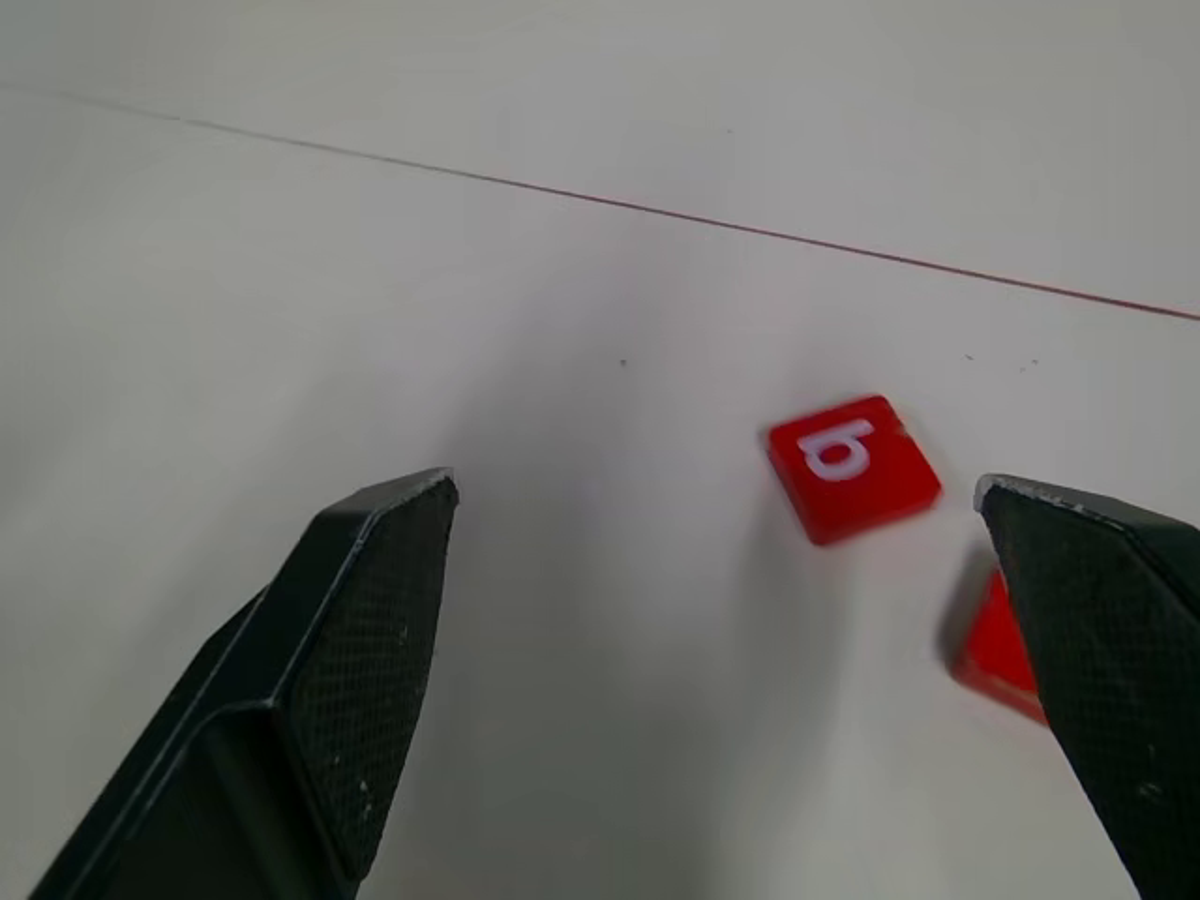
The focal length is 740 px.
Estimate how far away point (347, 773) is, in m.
0.07
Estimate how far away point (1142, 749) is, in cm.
6.8
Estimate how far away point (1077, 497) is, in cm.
8.6
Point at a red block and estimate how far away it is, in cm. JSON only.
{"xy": [852, 469], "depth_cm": 16.9}
